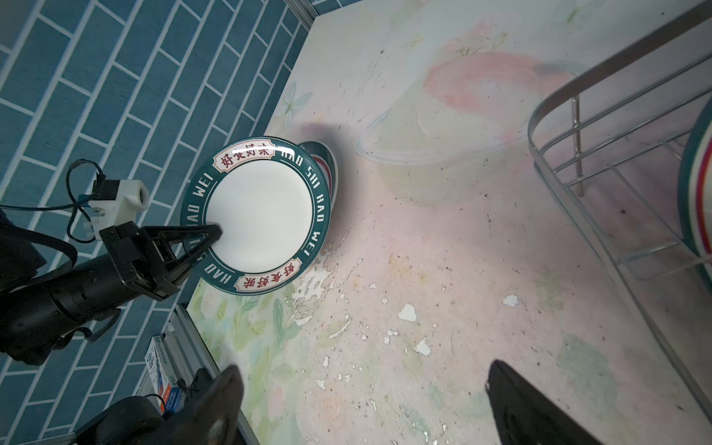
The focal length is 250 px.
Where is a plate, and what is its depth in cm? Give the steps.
Position in the image: (258, 190)
Edge pixels: (236, 142), (279, 287)
Size in the image = √((279 − 236)² + (287 − 142)²) = 151 px
Physical size ≈ 18.8 cm
Distance = focal length × physical size ÷ size in the image = 250 × 18.8 ÷ 151 = 31.1 cm
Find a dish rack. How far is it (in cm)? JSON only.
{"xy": [606, 165], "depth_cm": 21.1}
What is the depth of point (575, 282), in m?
0.203
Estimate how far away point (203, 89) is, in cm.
51.9
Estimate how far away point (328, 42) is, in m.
0.524
